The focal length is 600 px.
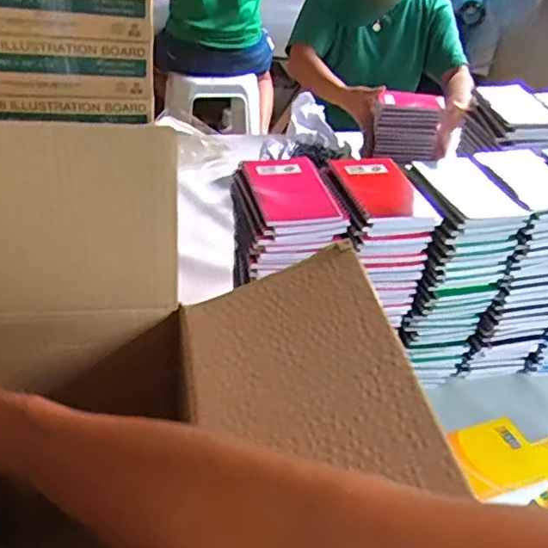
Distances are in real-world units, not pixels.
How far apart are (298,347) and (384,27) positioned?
1.527 metres

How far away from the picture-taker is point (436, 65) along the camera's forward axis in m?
1.704

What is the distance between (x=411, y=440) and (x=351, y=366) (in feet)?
0.214

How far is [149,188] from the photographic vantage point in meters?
0.435

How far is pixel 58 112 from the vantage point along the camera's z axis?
150.7 centimetres

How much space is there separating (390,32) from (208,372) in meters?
1.549

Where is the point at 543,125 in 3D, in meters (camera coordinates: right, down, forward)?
(0.424, -0.234, 0.943)

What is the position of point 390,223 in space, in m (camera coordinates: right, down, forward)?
(0.125, -0.055, 0.644)

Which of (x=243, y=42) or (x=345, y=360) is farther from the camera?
(x=243, y=42)

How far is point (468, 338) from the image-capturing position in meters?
0.803

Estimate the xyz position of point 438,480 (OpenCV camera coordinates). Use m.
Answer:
(0.085, 0.106, 0.311)

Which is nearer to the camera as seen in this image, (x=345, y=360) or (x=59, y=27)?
(x=345, y=360)

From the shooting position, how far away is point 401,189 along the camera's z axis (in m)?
0.707

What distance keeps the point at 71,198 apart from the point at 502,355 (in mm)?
642

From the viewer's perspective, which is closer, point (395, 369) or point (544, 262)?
point (395, 369)

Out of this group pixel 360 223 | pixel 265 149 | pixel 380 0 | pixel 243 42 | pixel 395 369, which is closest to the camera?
pixel 395 369

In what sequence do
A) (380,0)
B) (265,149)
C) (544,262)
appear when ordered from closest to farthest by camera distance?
(544,262) < (265,149) < (380,0)

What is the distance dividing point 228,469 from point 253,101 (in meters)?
2.594

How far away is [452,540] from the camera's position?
18.4 cm

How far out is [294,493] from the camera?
0.750 feet

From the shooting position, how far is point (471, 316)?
0.772m

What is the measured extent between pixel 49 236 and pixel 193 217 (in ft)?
2.421

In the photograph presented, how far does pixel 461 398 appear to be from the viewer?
0.866 meters
